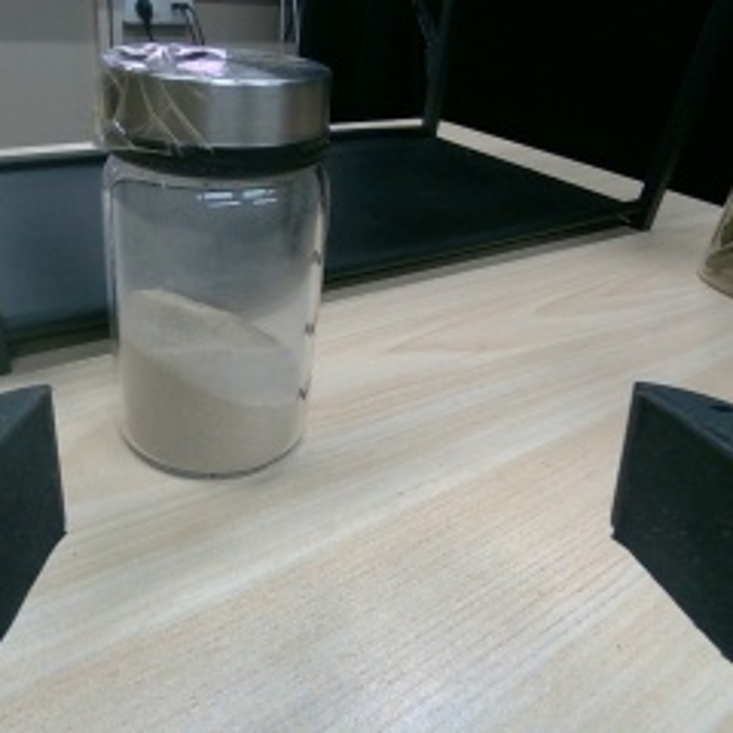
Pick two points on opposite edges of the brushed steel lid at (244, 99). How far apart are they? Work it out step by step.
Real size ~ 5.0 cm
Edges: (102, 99), (328, 99)
Size in pixels = 328 - 102 = 226 px
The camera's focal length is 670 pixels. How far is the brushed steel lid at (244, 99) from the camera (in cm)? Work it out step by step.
Depth = focal length * real size / size in pixels = 670 * 5.0 / 226 = 14.8 cm
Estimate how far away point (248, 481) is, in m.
0.19
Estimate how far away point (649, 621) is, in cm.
15.9
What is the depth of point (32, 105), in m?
1.51
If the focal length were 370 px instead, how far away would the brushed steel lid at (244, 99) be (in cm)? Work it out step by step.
Depth = focal length * real size / size in pixels = 370 * 5.0 / 226 = 8.2 cm
